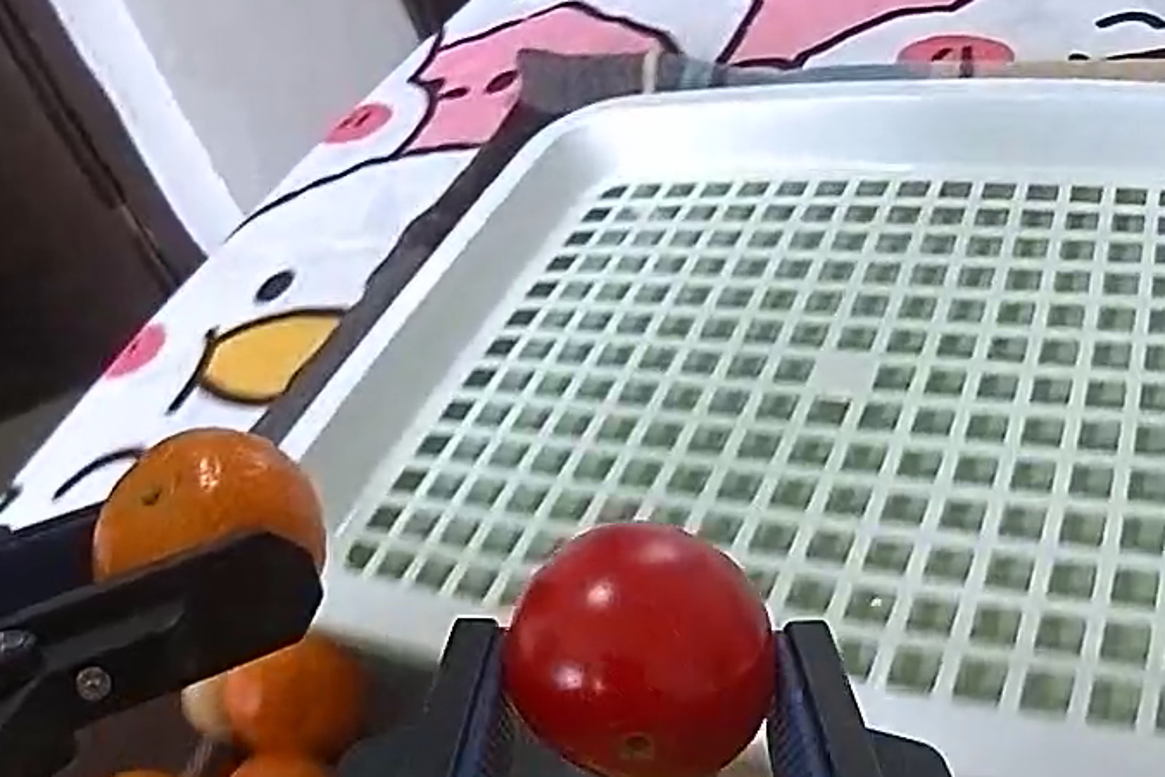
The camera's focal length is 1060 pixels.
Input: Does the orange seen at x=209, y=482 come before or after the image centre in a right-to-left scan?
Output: after
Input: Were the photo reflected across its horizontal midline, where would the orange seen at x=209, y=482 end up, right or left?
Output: left
